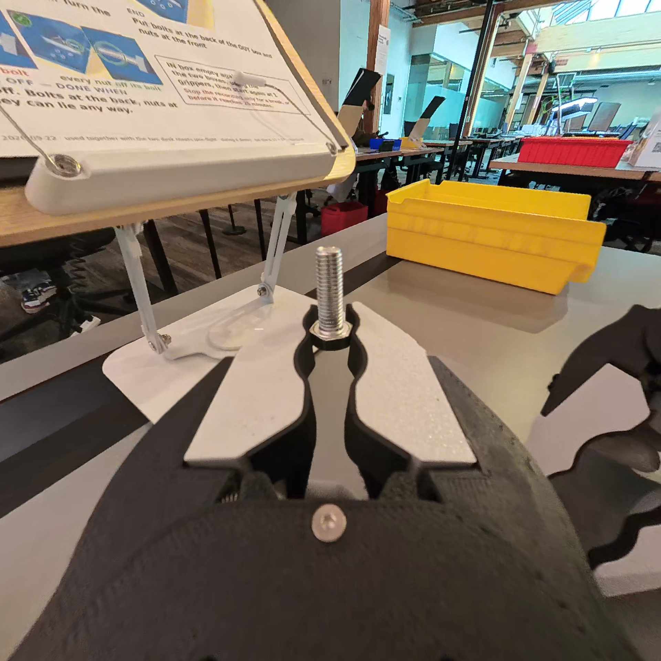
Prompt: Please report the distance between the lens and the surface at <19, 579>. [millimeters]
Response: 146 mm

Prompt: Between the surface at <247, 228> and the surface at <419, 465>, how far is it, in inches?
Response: 132.5 in

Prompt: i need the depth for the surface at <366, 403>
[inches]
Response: 3.0 in

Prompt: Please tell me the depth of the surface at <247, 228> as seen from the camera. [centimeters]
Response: 307.5 cm

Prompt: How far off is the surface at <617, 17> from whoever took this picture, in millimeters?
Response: 4613 mm

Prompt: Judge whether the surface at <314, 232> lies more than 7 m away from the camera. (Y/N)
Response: N

